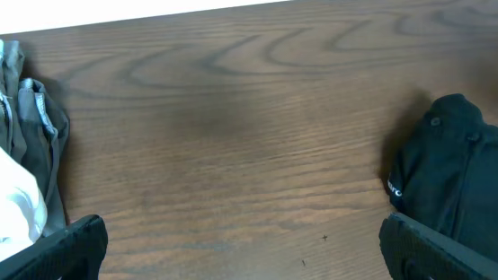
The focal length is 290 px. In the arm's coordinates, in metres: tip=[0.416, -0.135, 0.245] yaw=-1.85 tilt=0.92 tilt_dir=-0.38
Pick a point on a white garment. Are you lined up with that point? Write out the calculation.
White garment: pixel (0, 202)
Going straight down, the gripper lands at: (214, 256)
Error right in the image ≈ -0.172 m
Error up in the image ≈ 0.033 m
Image right, in the arm's axes = (cos(yaw), sin(yaw)) = (cos(-1.85), sin(-1.85)) = (-0.276, -0.961)
Image up, in the arm's axes = (-sin(yaw), cos(yaw)) = (0.961, -0.276)
Move = error right × image right + error up × image up = -0.172 × (-0.276, -0.961) + 0.033 × (0.961, -0.276) = (0.079, 0.156) m
Target = tip + move = (0.416, -0.135) + (0.079, 0.156) = (0.495, 0.021) m
Length of the move = √(0.079² + 0.156²) = 0.175 m
Lined up (within 0.02 m)? 0.175 ≥ 0.02, so no
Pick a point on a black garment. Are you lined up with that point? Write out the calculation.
Black garment: pixel (459, 180)
Going straight down, the gripper lands at: (214, 256)
Error right in the image ≈ 0.291 m
Error up in the image ≈ 0.084 m
Image right, in the arm's axes = (cos(yaw), sin(yaw)) = (cos(-1.85), sin(-1.85)) = (-0.276, -0.961)
Image up, in the arm's axes = (-sin(yaw), cos(yaw)) = (0.961, -0.276)
Move = error right × image right + error up × image up = 0.291 × (-0.276, -0.961) + 0.084 × (0.961, -0.276) = (0.000, -0.303) m
Target = tip + move = (0.416, -0.135) + (0.000, -0.303) = (0.416, -0.438) m
Length of the move = √(0.000² + (-0.303)²) = 0.303 m
Lined up (within 0.02 m)? 0.303 ≥ 0.02, so no
